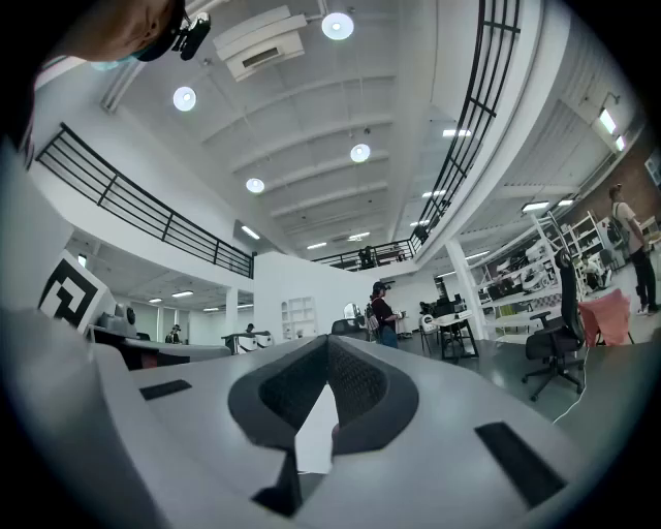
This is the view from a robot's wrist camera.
Q1. For this image, determine the depth of the spot at pixel column 302, row 328.
A1. Depth: 13.1 feet.

Q2. If I'm looking through this camera, how far away is the spot at pixel column 243, row 160?
A2. Its depth is about 13.7 feet.

Q3. Depth reading at the spot at pixel column 306, row 148?
A3. Approximately 14.2 feet.

